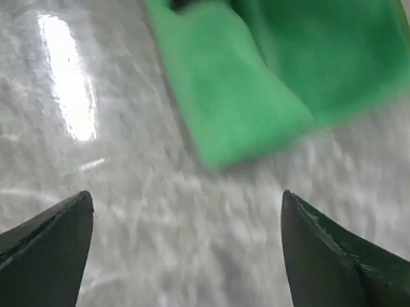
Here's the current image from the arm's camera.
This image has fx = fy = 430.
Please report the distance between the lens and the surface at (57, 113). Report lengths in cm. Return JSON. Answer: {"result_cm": 28.1}
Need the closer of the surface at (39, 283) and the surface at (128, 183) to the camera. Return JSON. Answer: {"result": "surface at (39, 283)"}
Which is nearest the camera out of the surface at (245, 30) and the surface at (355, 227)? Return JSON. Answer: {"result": "surface at (245, 30)"}
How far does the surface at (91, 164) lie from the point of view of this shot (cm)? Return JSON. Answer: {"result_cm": 28.1}
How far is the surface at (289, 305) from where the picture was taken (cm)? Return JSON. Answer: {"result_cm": 28.3}
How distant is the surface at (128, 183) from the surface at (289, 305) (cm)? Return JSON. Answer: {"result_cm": 13.4}
